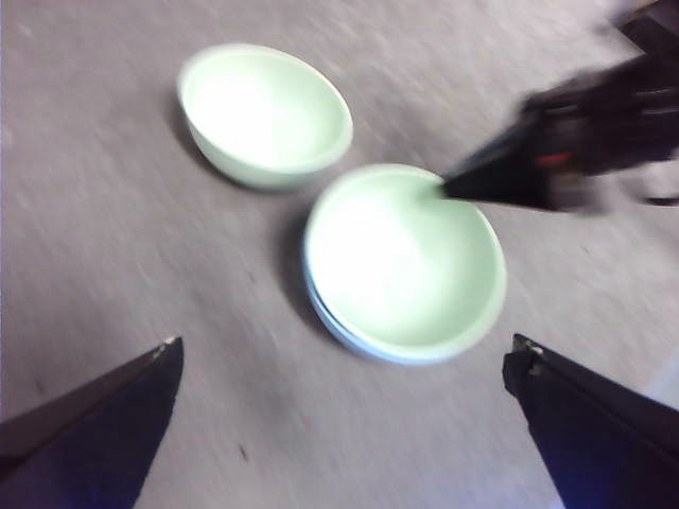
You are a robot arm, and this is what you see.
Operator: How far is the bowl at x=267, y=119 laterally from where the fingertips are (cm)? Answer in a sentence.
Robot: The lateral move that lines the hand up with the bowl at x=267, y=119 is 7.6 cm to the left.
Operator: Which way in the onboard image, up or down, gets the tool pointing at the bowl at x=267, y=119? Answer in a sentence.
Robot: To line up on the bowl at x=267, y=119, the camera view shows the gripper should go up.
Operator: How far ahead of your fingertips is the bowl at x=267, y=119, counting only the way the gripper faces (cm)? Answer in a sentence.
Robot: The axial distance from the jaws to the bowl at x=267, y=119 is 36.1 cm.
